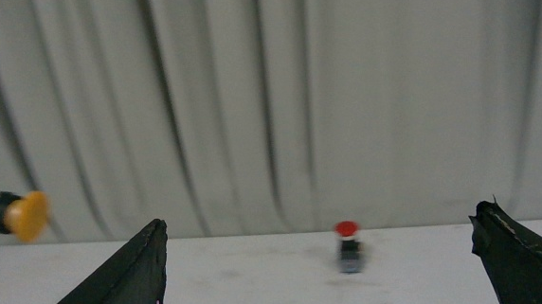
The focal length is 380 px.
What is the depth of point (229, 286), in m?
0.61
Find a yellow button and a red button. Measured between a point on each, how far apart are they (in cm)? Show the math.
Yellow button: at (18, 214), depth ≈ 27.6 cm
Red button: at (349, 245), depth ≈ 58.0 cm
Offset across the image ≈ 32.4 cm
Depth offset = 58.0 - 27.6 = 30.4 cm
Distance = √(offset across the image² + depth offset²) = √(32.4² + 30.4²) = 44.4 cm
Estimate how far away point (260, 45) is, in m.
0.61
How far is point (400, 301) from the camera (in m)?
0.52
